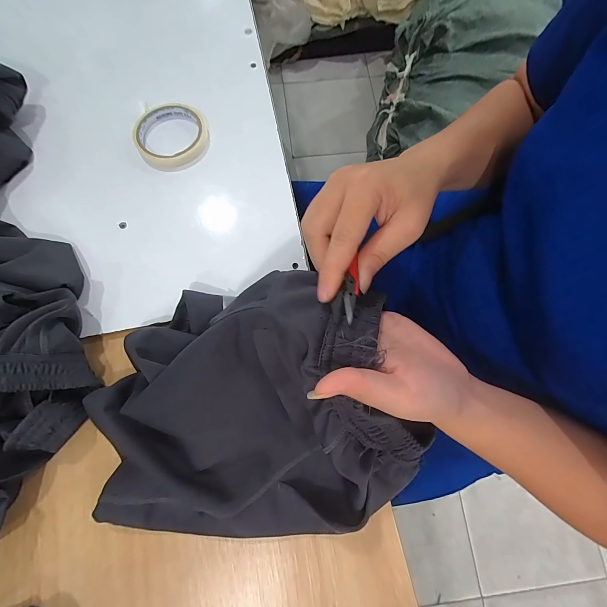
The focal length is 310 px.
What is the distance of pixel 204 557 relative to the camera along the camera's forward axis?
0.304 meters

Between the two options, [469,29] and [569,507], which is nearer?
[569,507]

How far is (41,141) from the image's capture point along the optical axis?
419 millimetres

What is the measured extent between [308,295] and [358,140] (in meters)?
1.326

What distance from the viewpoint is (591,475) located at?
0.223 meters

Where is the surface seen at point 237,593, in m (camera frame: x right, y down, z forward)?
(-0.065, 0.284, 0.298)

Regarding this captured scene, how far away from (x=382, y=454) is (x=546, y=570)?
1.158 metres

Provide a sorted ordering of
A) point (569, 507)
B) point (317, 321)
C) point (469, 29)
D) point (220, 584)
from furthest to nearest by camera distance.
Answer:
point (469, 29), point (220, 584), point (569, 507), point (317, 321)

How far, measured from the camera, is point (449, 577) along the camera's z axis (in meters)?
0.926

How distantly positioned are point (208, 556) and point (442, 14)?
1.351 meters

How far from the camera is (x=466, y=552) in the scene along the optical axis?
93.0 centimetres

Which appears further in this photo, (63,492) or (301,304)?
(63,492)

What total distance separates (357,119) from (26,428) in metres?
1.478

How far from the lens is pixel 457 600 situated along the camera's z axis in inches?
36.35

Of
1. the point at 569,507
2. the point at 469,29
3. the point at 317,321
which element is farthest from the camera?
the point at 469,29

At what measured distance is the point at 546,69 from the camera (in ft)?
0.834

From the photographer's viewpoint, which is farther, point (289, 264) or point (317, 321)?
point (289, 264)

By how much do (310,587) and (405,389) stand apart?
10.14 inches

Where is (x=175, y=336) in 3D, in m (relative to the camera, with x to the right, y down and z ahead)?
(-0.134, 0.034, 0.319)

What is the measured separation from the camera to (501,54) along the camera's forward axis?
2.842 ft

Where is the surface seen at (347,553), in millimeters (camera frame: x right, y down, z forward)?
(44, 251, 307)

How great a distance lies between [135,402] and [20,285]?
200mm

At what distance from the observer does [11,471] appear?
0.304 m
